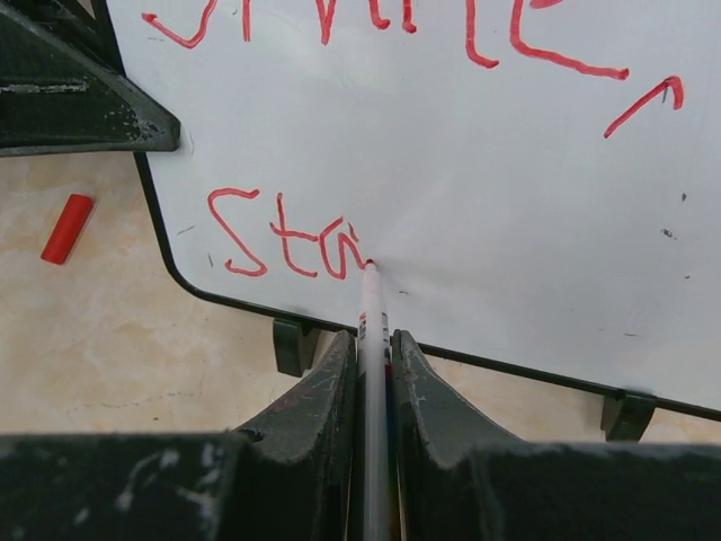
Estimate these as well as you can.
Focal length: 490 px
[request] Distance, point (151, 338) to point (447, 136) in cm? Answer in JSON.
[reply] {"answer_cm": 19.5}
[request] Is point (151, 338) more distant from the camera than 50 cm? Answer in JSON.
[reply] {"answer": false}
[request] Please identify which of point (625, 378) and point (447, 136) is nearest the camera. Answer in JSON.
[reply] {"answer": "point (447, 136)"}
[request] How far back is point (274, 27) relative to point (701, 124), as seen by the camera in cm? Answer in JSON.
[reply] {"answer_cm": 2.7}
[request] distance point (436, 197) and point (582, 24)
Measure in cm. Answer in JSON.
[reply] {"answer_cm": 7.1}
